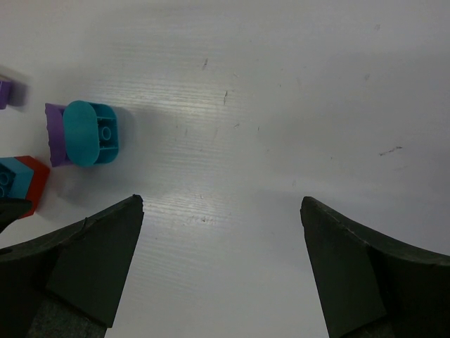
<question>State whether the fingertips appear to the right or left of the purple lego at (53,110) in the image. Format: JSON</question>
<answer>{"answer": "right"}</answer>
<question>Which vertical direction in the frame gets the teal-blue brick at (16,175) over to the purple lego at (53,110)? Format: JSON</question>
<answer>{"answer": "up"}</answer>
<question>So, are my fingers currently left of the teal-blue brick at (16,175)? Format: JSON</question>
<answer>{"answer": false}</answer>
